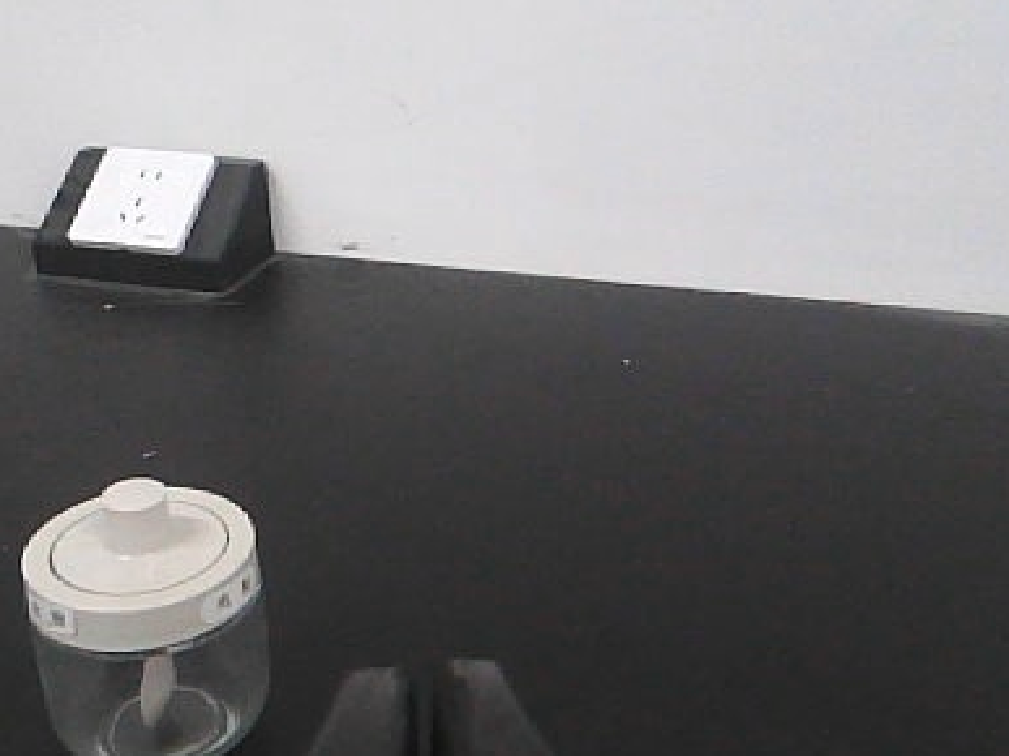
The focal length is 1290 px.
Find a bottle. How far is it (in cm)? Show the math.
Pixel: (142, 577)
Edge pixels: (35, 644), (262, 610)
Apparent size = √((262 - 35)² + (644 - 610)²) = 230 px
True size ≈ 7.7 cm
Distance from the camera = focal length × true size / apparent size = 1290 × 7.7 / 230 = 43.2 cm
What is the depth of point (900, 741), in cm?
47.5
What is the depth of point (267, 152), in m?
0.920
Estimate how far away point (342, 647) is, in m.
0.533
